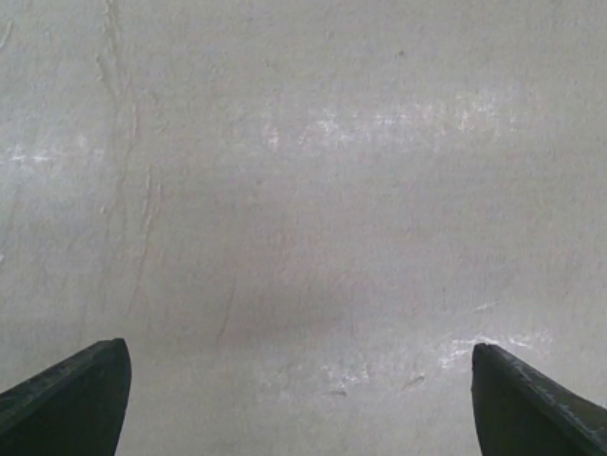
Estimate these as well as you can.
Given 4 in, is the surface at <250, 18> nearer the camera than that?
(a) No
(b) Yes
a
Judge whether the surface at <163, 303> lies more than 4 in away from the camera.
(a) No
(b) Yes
b
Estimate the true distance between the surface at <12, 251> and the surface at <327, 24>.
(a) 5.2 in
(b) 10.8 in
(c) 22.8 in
a
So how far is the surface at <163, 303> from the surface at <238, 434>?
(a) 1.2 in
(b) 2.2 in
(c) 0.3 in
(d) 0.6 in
b
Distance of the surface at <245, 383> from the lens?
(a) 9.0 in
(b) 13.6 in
a
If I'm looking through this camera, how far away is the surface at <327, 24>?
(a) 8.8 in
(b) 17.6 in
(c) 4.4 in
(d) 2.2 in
a
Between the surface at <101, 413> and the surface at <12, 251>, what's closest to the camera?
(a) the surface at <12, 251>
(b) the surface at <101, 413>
b
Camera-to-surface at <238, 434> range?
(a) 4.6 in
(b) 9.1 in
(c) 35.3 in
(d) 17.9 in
b
